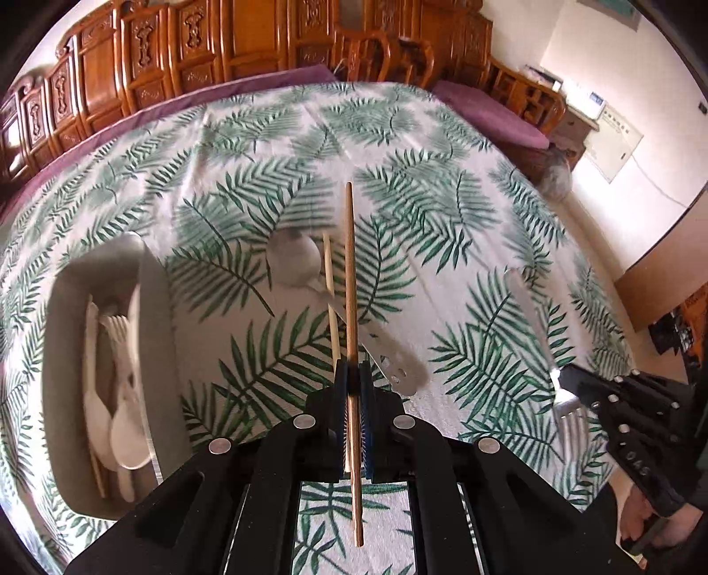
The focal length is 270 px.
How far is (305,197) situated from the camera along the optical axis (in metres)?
0.264

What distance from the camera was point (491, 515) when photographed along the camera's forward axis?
0.044 meters

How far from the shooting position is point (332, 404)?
9.0 centimetres

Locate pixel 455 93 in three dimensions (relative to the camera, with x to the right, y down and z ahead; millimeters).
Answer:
(400, -816, 784)

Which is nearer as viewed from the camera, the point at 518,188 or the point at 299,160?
the point at 299,160

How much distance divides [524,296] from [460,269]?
0.078 metres

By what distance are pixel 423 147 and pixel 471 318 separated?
0.269 metres

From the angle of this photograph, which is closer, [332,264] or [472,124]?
[332,264]

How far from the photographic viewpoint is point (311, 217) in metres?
0.252

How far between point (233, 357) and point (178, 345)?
5.0cm

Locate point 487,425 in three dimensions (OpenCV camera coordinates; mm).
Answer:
(104, 97, 178)

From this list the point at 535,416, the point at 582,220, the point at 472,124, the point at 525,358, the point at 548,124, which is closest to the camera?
the point at 535,416

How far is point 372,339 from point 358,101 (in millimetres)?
451

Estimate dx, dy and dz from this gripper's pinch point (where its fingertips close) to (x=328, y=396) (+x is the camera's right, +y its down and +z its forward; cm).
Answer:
(-0.9, 0.1, -3.4)

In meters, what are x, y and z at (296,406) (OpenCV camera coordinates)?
(-0.039, 0.071, 0.173)

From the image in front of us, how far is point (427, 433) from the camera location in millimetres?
74

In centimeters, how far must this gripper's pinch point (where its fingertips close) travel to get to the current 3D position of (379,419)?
4.8

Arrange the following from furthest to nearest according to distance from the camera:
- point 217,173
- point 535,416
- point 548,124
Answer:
1. point 548,124
2. point 217,173
3. point 535,416

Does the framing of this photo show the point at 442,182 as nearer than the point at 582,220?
Yes

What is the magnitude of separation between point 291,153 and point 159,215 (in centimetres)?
17.8

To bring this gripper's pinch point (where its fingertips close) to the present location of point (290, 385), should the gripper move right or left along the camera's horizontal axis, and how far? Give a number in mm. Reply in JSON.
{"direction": "left", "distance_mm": 44}

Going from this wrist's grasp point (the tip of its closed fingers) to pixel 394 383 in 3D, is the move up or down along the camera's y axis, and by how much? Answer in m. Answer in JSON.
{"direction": "down", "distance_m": 0.024}

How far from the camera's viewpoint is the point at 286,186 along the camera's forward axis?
0.886 feet

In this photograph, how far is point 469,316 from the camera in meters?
0.221

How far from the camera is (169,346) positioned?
0.559 feet

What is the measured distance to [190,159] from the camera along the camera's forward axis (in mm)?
288

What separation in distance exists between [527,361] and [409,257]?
0.479ft
